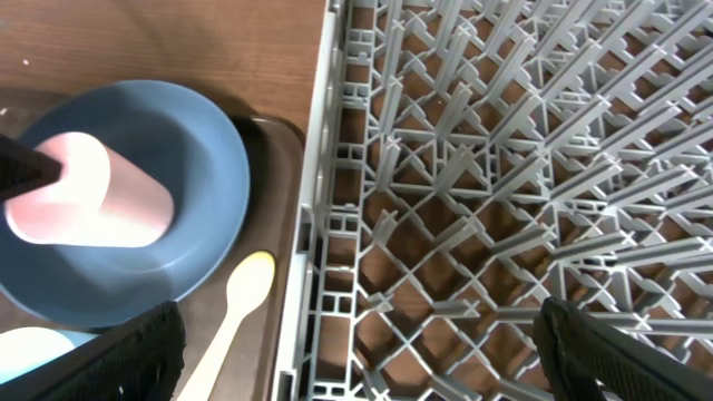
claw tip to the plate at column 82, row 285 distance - 29.8 centimetres.
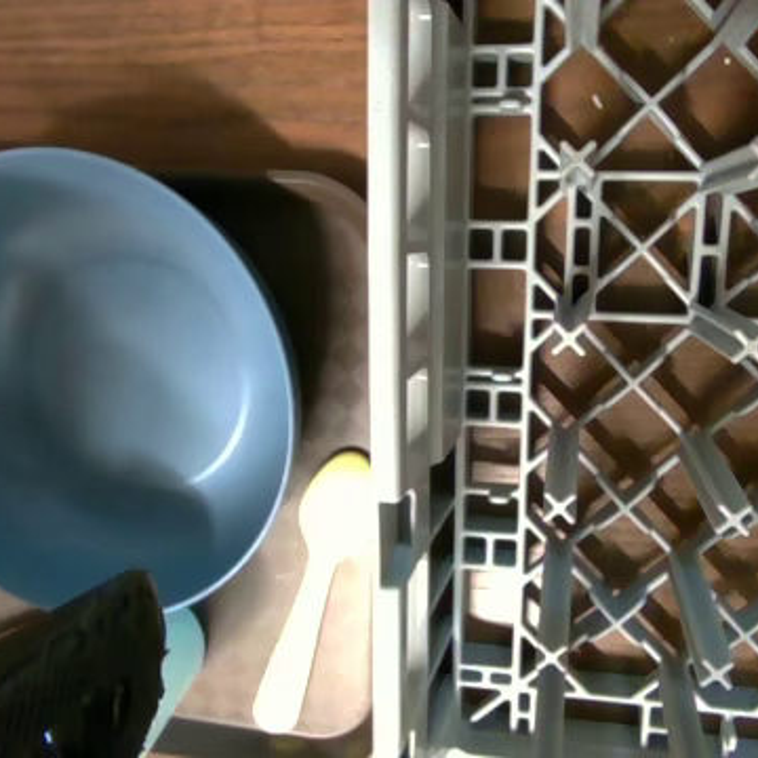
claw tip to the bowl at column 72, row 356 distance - 30.6 centimetres.
